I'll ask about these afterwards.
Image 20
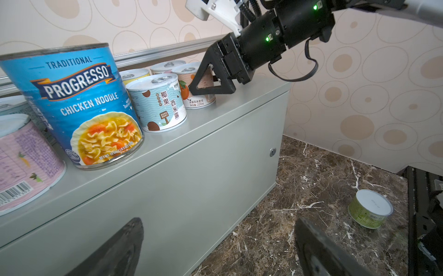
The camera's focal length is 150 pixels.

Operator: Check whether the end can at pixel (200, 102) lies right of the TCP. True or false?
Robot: false
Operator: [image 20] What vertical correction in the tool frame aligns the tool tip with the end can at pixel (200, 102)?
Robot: up: 17 millimeters
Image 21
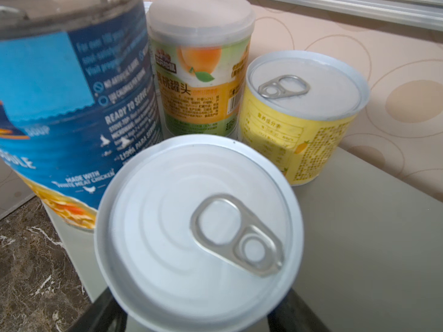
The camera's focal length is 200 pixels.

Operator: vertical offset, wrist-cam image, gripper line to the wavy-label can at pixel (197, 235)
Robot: up: 38 millimeters
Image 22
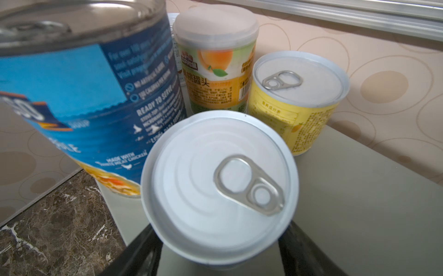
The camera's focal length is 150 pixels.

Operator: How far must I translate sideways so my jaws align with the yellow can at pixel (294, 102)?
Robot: right: 52 millimeters
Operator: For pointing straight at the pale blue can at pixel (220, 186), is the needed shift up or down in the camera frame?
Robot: up
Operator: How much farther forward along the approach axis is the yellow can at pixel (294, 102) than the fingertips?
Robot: 43 millimeters
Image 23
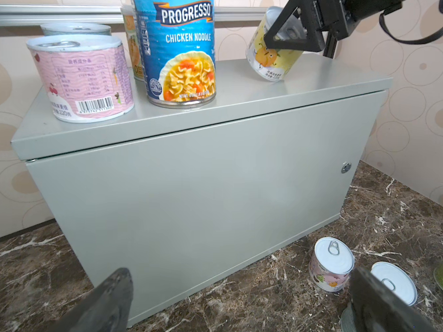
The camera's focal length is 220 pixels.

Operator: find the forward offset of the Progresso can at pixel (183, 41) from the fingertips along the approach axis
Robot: 177 millimeters
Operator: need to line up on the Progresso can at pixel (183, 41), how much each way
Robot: left: 54 millimeters, up: 82 millimeters
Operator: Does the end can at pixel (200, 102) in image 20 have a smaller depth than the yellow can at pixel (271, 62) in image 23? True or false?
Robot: true
